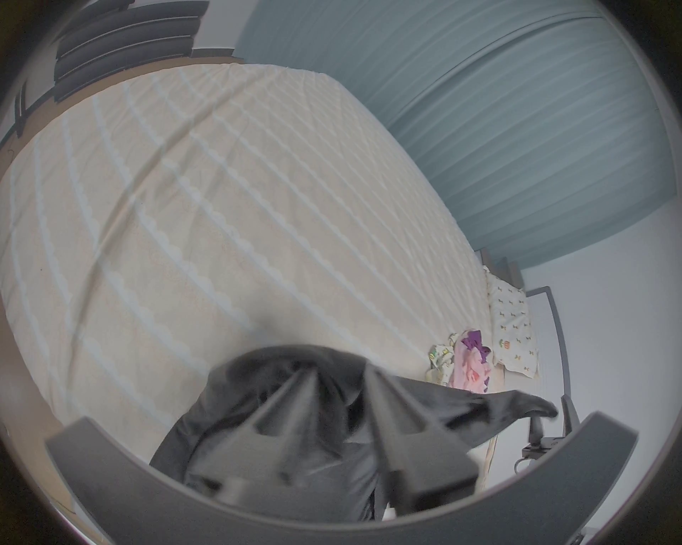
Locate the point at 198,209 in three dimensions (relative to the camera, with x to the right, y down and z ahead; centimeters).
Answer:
(-19.6, -8.7, 20.9)

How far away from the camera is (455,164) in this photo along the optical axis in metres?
1.036

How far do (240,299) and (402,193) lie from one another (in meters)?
0.630

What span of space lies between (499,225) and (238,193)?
1699 mm

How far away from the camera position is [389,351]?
0.341 metres

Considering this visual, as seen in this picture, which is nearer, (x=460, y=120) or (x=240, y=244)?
(x=240, y=244)

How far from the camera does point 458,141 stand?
926mm

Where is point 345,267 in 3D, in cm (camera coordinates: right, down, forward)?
(0.9, -1.0, 34.0)

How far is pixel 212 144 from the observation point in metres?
0.242

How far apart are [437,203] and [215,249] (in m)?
1.012

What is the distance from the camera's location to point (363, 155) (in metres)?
0.542

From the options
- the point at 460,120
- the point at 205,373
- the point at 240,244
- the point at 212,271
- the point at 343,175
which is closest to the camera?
the point at 205,373

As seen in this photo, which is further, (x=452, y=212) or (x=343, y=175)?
(x=452, y=212)

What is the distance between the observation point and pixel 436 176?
3.800 feet

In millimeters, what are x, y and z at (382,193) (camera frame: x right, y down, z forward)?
(126, -238, 522)

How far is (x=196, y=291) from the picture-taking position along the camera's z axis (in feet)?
0.606

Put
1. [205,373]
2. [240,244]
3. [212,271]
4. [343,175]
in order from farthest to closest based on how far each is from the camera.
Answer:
1. [343,175]
2. [240,244]
3. [212,271]
4. [205,373]

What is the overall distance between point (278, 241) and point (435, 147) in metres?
1.335

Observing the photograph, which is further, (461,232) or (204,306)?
(461,232)

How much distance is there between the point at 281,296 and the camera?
25.0 centimetres

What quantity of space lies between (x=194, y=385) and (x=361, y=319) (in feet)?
0.880

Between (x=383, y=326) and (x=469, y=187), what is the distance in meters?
1.338

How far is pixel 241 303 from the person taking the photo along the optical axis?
21.4 centimetres
